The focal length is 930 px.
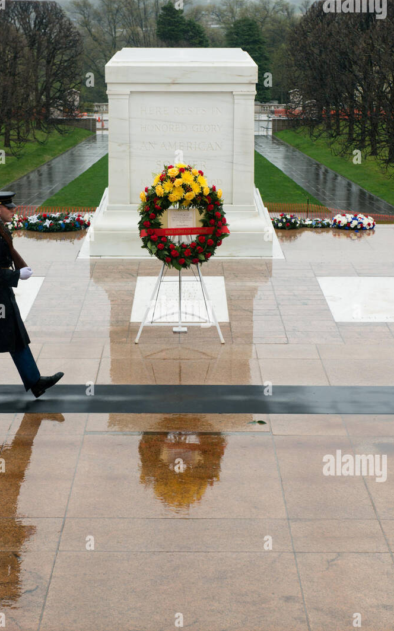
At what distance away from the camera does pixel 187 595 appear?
524cm

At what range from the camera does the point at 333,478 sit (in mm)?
6749

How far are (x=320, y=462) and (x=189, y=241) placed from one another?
483cm

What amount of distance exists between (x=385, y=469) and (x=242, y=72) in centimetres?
813

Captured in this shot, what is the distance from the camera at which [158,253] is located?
985 cm

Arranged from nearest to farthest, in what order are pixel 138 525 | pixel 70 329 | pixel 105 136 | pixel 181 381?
1. pixel 138 525
2. pixel 181 381
3. pixel 70 329
4. pixel 105 136

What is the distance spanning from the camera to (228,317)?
10.9 m

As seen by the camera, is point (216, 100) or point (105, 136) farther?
point (105, 136)

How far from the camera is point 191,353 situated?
9.67m

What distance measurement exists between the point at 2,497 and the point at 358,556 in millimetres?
2473

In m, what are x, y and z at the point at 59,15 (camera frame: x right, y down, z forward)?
(-8.45, -18.43, 57.35)

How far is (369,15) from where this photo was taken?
4831 cm

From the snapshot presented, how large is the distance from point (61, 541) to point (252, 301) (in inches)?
243

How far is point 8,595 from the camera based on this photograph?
17.2ft

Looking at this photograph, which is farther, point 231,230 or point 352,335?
point 231,230

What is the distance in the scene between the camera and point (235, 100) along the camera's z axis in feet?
44.9

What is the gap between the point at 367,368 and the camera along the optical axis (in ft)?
30.1

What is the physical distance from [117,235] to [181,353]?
4477 millimetres

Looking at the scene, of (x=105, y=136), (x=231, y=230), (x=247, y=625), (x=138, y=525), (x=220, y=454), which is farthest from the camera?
(x=105, y=136)

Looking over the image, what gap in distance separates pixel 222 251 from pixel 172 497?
7.68 metres

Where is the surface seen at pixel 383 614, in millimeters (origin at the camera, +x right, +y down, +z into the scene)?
(1025, 1648, 5084)

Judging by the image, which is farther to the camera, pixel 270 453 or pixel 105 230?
pixel 105 230

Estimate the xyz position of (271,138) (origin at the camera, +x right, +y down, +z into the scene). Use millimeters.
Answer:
(4319, -10293, 54156)
